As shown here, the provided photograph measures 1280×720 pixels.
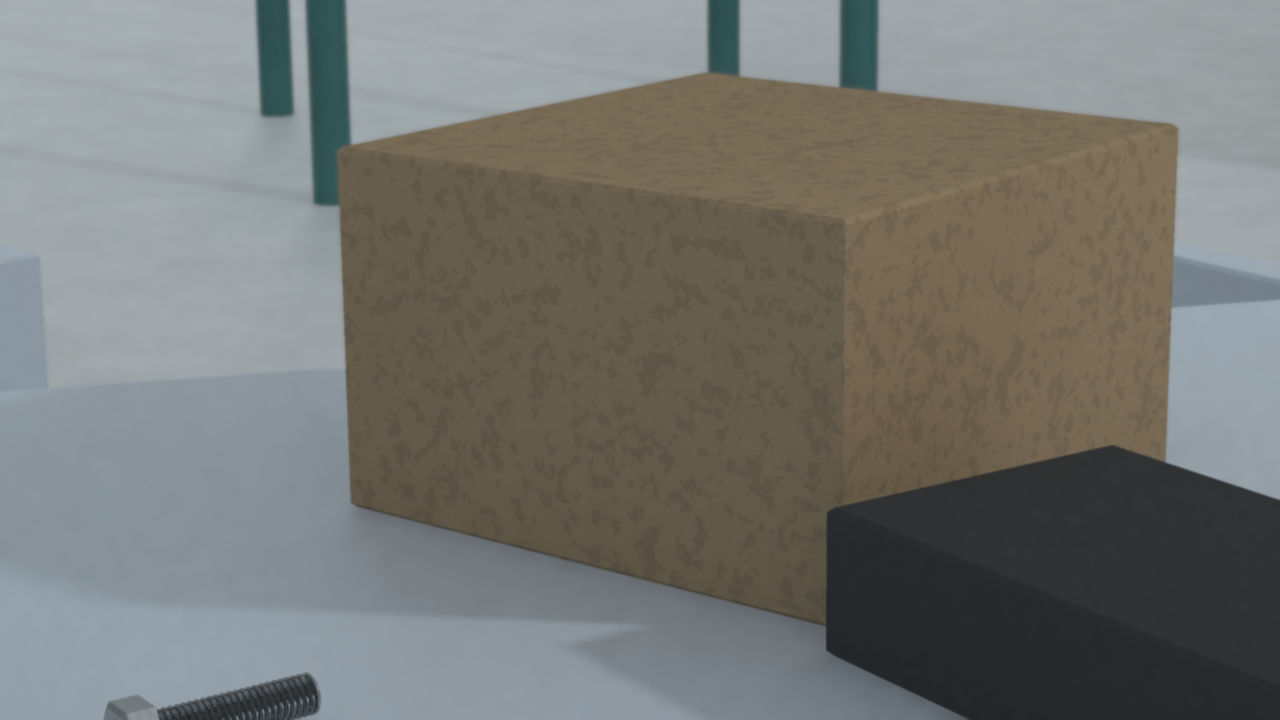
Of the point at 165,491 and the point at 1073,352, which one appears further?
the point at 165,491

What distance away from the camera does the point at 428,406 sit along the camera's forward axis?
0.453 m

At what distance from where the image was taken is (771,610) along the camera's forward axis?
416 millimetres

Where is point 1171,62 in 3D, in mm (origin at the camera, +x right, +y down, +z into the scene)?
(481, -269, 2494)

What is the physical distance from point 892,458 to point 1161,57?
2.177m

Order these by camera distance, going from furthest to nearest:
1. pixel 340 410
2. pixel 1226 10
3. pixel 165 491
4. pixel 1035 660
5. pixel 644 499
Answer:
pixel 1226 10 → pixel 340 410 → pixel 165 491 → pixel 644 499 → pixel 1035 660

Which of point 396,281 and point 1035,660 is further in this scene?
point 396,281

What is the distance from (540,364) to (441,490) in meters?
0.033

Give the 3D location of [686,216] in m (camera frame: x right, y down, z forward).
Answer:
(0.007, -0.021, 0.411)

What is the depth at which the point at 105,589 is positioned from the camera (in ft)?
1.412

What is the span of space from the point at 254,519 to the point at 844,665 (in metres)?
0.118

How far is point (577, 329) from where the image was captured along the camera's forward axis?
429 mm

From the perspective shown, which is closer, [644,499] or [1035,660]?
[1035,660]

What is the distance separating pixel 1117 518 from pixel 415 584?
0.368 feet

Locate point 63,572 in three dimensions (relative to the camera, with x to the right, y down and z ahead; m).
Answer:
(-0.092, 0.034, 0.439)

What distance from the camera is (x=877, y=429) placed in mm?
407

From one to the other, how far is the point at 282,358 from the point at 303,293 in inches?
6.07

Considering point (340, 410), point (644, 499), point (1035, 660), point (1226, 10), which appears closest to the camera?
point (1035, 660)

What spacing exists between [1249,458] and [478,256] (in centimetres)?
14.9

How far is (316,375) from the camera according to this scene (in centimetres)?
55.5

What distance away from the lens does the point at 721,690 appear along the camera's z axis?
38.6 centimetres

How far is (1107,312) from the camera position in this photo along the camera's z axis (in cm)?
45.7

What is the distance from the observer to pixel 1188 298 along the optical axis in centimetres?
65.1
